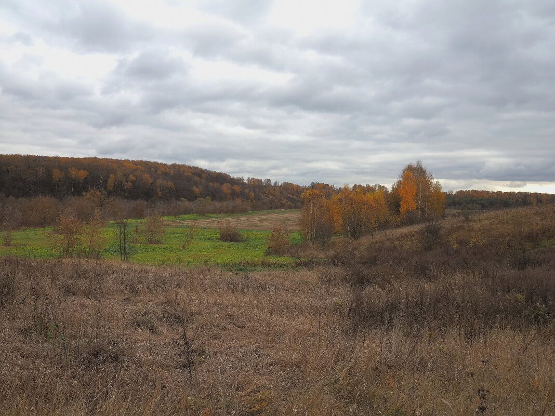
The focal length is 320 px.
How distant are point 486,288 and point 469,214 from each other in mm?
30182

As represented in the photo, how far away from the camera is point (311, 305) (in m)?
8.55

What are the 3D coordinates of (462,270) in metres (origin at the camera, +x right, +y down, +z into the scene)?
(7.98, 2.70, 13.71)

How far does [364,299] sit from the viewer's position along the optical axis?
350 inches

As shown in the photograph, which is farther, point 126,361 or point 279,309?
point 279,309

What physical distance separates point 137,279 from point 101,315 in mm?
4747

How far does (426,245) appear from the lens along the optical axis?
23.3 meters

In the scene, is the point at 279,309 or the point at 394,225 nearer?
the point at 279,309

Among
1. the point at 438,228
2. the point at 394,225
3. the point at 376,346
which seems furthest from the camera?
the point at 394,225

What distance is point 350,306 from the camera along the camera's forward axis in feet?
26.1

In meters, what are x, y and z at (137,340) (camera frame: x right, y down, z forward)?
(-2.53, 2.40, 5.75)

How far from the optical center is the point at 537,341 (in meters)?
5.92

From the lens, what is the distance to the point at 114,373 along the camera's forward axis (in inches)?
162

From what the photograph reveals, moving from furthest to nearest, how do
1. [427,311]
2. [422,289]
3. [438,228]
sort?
[438,228]
[422,289]
[427,311]

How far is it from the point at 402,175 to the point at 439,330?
193ft

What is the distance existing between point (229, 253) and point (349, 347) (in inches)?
1263

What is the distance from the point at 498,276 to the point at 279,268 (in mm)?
13276

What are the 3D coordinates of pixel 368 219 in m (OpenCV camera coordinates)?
(13.21, 1.73, 45.94)

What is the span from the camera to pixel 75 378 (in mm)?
4016

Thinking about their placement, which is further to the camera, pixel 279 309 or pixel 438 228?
pixel 438 228

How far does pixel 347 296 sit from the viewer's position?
10000 mm

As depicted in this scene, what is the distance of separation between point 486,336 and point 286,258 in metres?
24.5

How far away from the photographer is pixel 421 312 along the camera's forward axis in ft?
26.2
